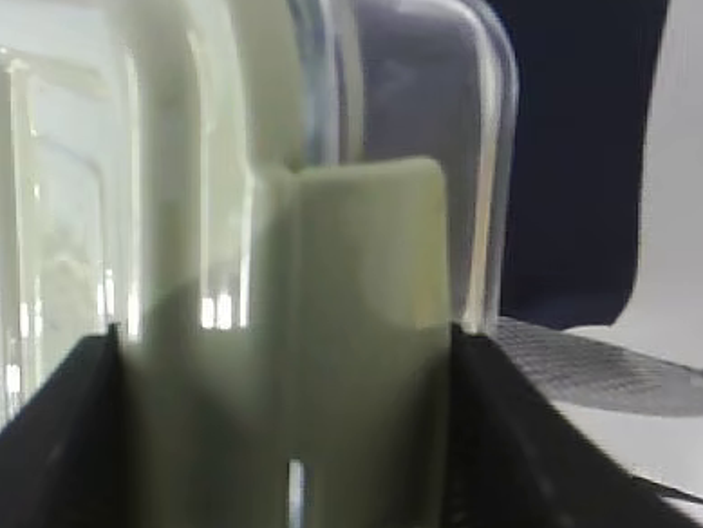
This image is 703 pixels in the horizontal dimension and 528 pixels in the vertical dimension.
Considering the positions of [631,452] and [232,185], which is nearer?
[232,185]

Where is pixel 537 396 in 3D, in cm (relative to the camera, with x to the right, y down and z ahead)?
(2.0, 1.4, 9.9)

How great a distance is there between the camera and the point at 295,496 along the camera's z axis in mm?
98

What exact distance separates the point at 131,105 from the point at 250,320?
1.10 inches

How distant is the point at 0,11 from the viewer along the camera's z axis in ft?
0.422

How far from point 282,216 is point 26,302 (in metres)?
0.069

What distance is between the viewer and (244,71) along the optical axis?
9.2 centimetres

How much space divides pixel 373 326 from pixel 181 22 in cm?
4.0

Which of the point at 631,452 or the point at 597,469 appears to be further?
the point at 631,452

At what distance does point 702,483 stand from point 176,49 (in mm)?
285

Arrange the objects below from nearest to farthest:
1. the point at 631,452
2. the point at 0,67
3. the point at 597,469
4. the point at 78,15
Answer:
the point at 597,469 → the point at 78,15 → the point at 0,67 → the point at 631,452

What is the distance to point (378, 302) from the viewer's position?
97 millimetres

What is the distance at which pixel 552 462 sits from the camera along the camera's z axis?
0.284ft

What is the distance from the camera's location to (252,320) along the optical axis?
0.307 ft

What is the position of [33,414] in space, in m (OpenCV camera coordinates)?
(-0.033, 0.016, 0.092)

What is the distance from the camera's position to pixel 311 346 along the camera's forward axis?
0.094 meters

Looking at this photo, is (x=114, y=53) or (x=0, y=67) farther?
(x=0, y=67)

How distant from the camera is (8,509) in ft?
0.250

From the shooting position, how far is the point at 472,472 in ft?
0.327

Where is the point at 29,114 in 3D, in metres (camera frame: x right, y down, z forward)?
(-0.049, -0.022, 0.130)

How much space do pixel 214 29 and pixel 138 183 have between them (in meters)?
0.019

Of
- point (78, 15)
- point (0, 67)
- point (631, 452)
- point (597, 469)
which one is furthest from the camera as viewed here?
point (631, 452)
